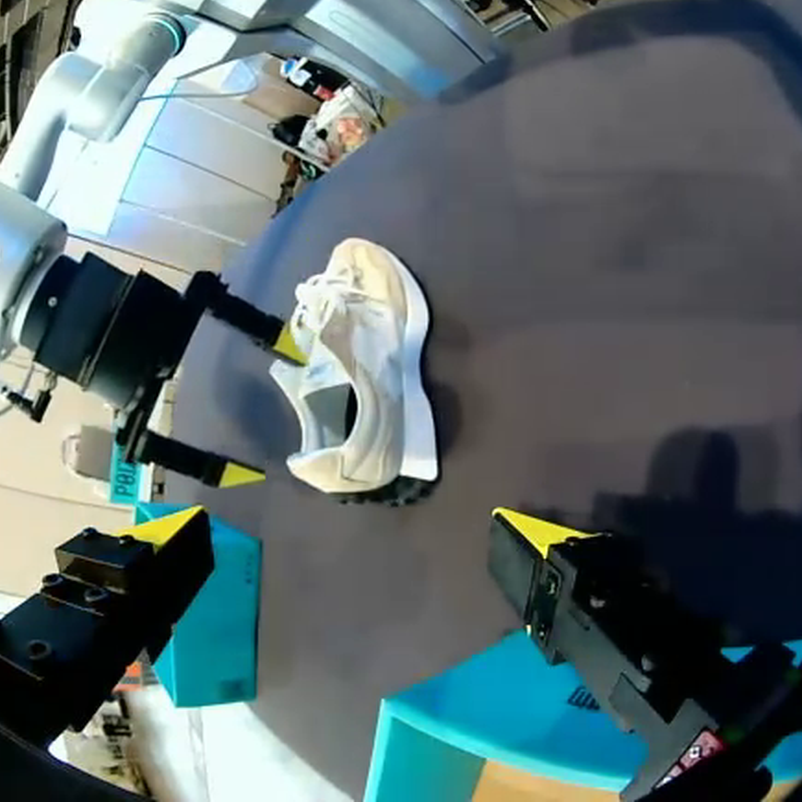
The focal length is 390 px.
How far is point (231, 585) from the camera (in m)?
0.49
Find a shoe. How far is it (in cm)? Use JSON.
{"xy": [360, 318], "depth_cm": 33.1}
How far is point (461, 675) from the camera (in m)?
0.17
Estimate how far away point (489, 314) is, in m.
0.33
